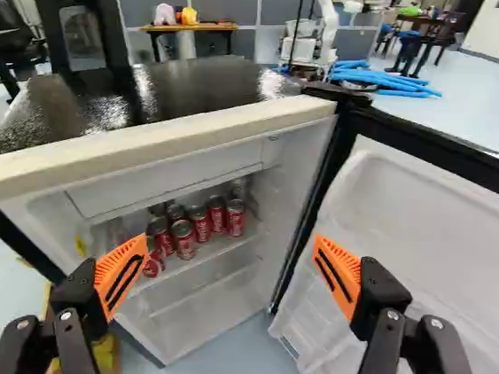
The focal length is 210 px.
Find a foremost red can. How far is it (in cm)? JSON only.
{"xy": [198, 215], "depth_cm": 54.1}
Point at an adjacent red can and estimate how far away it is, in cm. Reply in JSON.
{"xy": [182, 229], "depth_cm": 50.7}
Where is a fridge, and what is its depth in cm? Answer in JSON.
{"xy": [405, 193], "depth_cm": 27.0}
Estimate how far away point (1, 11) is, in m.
1.574
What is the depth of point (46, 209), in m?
0.239
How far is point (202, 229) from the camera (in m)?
0.559
